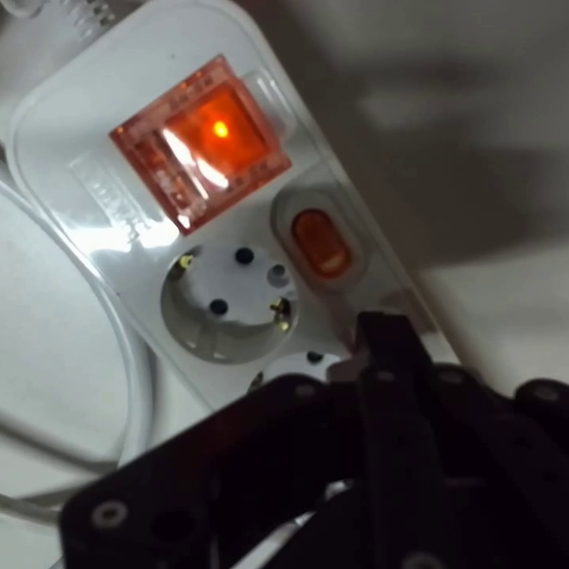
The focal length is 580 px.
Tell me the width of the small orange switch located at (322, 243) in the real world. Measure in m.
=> ~0.012 meters.
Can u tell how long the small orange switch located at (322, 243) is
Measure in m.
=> ~0.022 meters.
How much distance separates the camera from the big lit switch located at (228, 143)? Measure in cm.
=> ~14.8 centimeters.
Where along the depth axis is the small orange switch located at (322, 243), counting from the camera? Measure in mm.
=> ~161 millimeters.
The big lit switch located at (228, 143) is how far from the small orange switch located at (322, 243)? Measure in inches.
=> ~1.5 inches.
